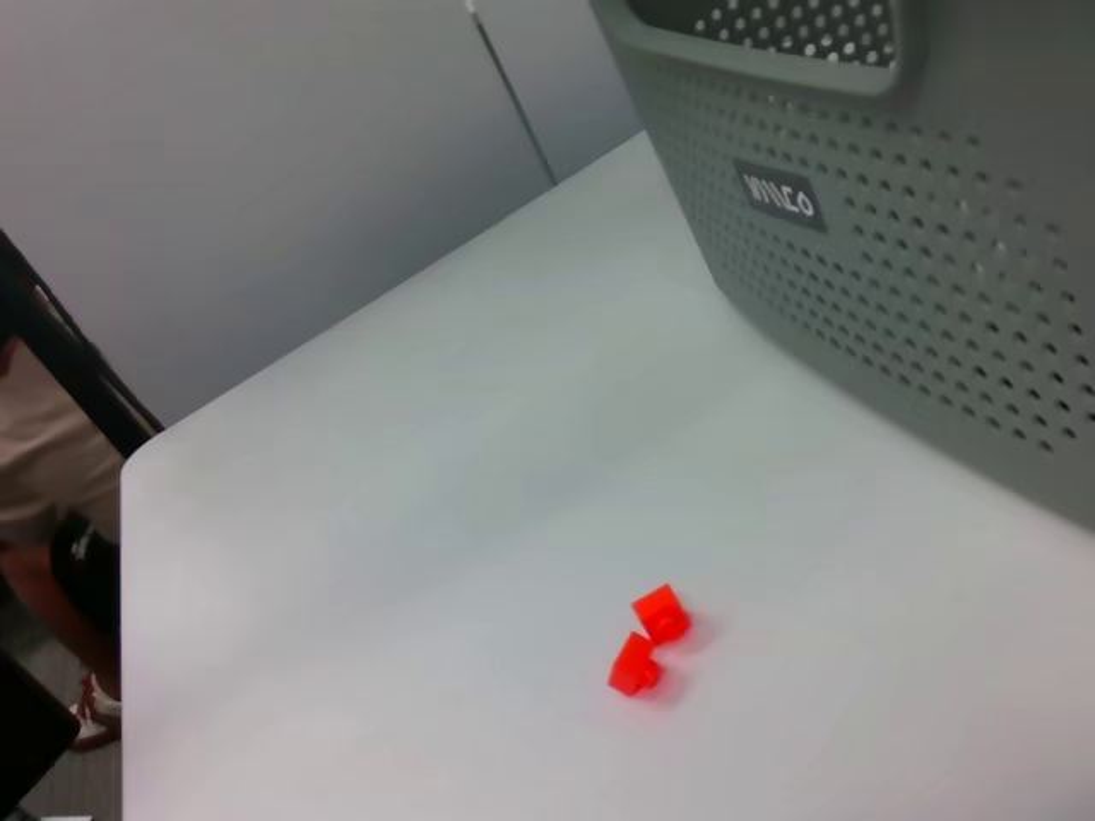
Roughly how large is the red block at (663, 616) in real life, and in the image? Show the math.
True span ≈ 1.8 cm
Endpoints: (650, 594), (676, 638)
Span in the image = sqrt((676 - 650)^2 + (638 - 594)^2) = 51 px
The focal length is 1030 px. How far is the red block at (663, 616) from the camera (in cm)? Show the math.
Distance = focal length * true span / span in the image = 1030 * 1.8 / 51 = 36.4 cm
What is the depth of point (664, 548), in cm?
41.1
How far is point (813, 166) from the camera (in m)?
0.333
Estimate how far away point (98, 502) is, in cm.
144.3
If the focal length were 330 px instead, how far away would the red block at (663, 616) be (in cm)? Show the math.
Distance = focal length * true span / span in the image = 330 * 1.8 / 51 = 11.6 cm
